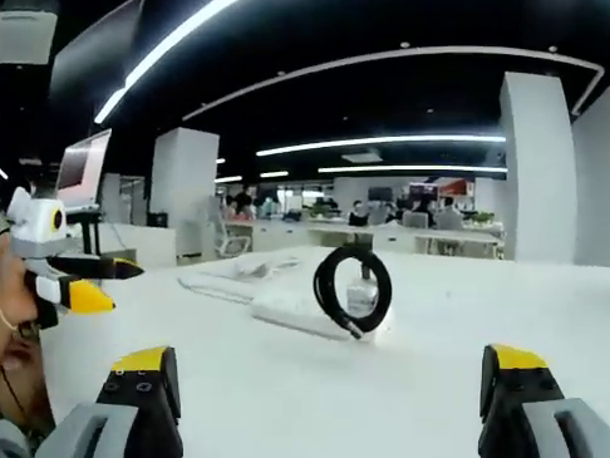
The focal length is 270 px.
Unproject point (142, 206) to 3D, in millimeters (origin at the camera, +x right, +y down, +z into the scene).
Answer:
(-3392, -483, 4762)

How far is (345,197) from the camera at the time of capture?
5.24 metres

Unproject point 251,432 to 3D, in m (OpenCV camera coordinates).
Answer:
(-0.044, 0.151, 0.153)

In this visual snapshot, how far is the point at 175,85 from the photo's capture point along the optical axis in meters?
3.23

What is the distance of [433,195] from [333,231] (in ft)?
9.29

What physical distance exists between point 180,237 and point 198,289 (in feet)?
13.96

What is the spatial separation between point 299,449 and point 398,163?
528.0 centimetres

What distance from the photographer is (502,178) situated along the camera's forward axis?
4.01 metres

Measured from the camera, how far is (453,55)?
2.13 m

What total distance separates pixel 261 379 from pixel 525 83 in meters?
3.58

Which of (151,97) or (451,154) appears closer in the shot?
(151,97)

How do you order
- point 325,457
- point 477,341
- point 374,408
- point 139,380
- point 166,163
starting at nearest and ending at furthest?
point 139,380
point 325,457
point 374,408
point 477,341
point 166,163

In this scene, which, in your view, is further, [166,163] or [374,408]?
[166,163]

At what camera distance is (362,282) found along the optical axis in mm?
308

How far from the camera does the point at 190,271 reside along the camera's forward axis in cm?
68.1

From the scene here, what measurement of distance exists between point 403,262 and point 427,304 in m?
0.44

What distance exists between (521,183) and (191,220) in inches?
196.17

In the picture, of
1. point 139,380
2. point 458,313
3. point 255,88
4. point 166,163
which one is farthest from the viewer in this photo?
point 166,163

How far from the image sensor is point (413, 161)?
481.7 centimetres

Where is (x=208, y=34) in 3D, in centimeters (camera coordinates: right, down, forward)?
(-112.9, -215.6, 222.7)

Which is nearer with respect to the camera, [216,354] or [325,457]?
[325,457]

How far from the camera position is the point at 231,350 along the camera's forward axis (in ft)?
0.93

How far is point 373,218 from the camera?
3.57 metres
